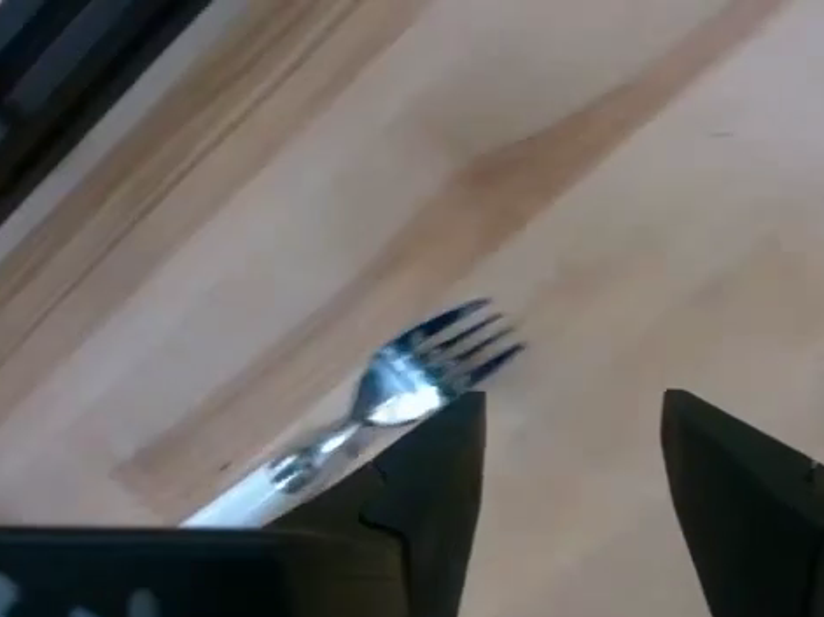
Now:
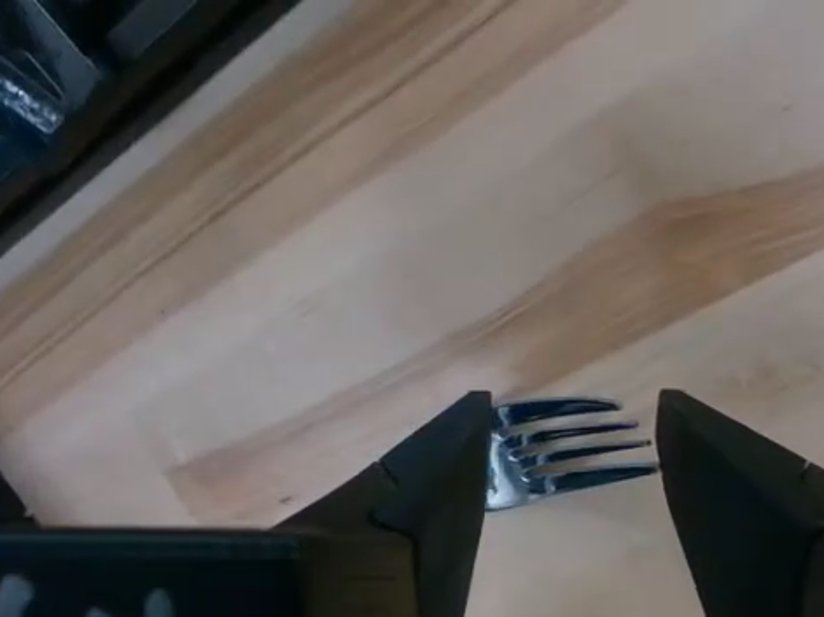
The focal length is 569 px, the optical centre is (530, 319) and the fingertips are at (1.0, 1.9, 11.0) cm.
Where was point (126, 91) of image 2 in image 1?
[26, 143]
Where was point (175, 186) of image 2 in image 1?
[82, 216]
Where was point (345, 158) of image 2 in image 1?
[224, 168]
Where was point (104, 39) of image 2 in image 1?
[2, 102]
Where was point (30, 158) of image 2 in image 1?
out of view
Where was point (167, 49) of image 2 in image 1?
[60, 100]
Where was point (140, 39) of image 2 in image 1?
[34, 98]
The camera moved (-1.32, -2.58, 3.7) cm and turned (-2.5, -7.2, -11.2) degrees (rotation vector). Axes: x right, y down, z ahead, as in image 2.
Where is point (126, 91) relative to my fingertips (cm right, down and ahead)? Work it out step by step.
Same point in image 1: (26, 143)
Lens distortion: small
Without the rotation = (26, 143) rotated by (2.5, 7.2, 11.2) degrees = (175, 51)
Parallax in x = 175 - 126 = 49 px
Pixels from centre = 175 - 530 = -355 px
Depth = (focal length * move right - pixels from centre * move ahead) / parallax = (569 * (-1.32) - (-355) * 3.7) / 49 = (-751.08 - (-1313.5)) / 49 = 562.42 / 49 = 11.5 cm
Right of the camera = (x - centre x) * depth / focal length = (126 - 530) * 11.5 / 569 = -8.2 cm
Down from the camera = (y - centre y) * depth / focal length = (91 - 319) * 11.5 / 569 = -4.6 cm
Offset = (right, down, depth) - fingertips = (-8.2, -4.6, 11.5) - (1.0, 1.9, 11.0) = (-9.2, -6.5, 0.5) cm
Is that point where the fingertips would close? no
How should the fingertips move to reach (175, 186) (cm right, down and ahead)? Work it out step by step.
Same point in image 1: (82, 216)
Lens distortion: small
Without the rotation = (82, 216) rotated by (2.5, 7.2, 11.2) degrees = (211, 127)
Parallax in y = 127 - 186 = -59 px
Pixels from centre = 127 - 319 = -192 px
Depth = (focal length * move down - pixels from centre * move ahead) / parallax = (569 * (-2.58) - (-192) * 3.7) / (-59) = (-1468.02 - (-710.4)) / (-59) = -757.62 / (-59) = 12.8 cm
Right of the camera = (x - centre x) * depth / focal length = (175 - 530) * 12.8 / 569 = -8.0 cm
Down from the camera = (y - centre y) * depth / focal length = (186 - 319) * 12.8 / 569 = -3.0 cm
Offset = (right, down, depth) - fingertips = (-8.0, -3.0, 12.8) - (1.0, 1.9, 11.0) = (-9.0, -4.9, 1.8) cm
Is that point where the fingertips would close? no
